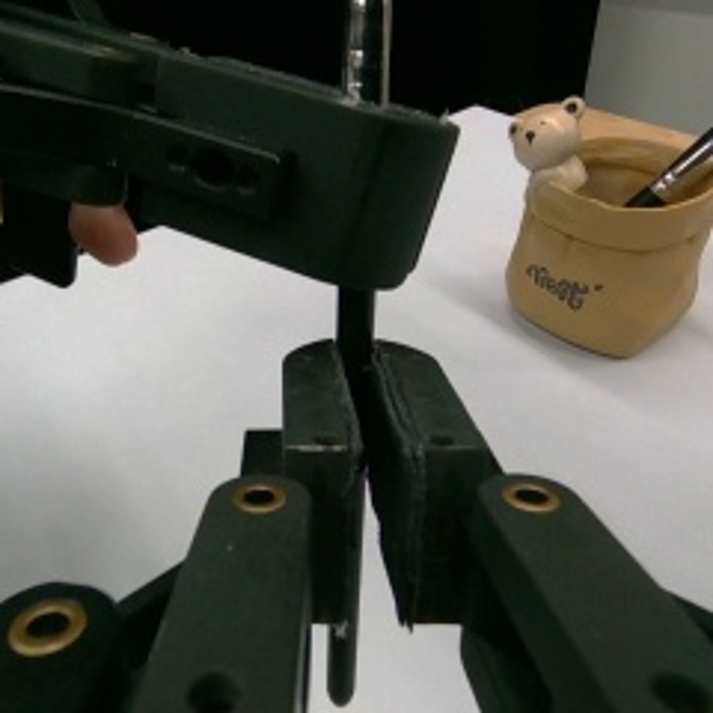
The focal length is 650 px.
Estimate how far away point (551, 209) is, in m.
0.280
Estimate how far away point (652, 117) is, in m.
1.396
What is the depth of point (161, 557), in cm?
24.9
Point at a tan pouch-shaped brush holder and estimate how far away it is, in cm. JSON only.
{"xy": [604, 259], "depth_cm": 26.9}
